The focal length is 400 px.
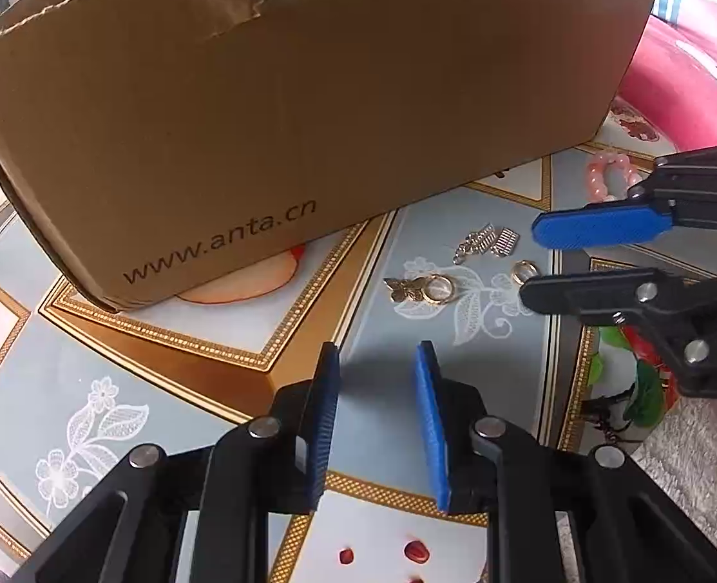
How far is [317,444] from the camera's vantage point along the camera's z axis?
0.082 meters

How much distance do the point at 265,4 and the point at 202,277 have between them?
4.02 inches

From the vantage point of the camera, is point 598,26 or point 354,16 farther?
point 598,26

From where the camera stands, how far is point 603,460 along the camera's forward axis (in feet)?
0.211

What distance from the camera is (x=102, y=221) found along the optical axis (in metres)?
0.101

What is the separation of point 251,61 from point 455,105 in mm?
82

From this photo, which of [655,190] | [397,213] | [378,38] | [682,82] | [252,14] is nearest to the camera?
[252,14]

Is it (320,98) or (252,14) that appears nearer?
(252,14)

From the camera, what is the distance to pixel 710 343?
0.251 feet

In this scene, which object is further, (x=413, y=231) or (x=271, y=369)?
(x=413, y=231)

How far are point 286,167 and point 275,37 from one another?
46 mm

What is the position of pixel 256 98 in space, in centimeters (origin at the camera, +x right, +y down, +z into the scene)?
(-2.8, -5.2, 9.6)

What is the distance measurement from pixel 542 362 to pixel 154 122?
0.488 ft

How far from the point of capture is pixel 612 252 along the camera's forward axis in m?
0.166

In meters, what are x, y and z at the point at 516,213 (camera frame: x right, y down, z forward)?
(0.076, -0.037, 0.176)

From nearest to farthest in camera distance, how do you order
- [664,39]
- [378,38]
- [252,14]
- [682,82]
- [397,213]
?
[252,14], [378,38], [397,213], [682,82], [664,39]

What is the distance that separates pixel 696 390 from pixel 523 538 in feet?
0.245

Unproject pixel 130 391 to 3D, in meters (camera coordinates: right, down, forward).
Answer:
(-0.082, 0.038, 0.123)

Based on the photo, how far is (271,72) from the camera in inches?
3.59

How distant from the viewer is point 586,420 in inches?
4.80

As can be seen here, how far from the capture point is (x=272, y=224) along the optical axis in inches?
5.55

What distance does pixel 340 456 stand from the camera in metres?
0.117

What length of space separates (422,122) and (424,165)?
24 mm
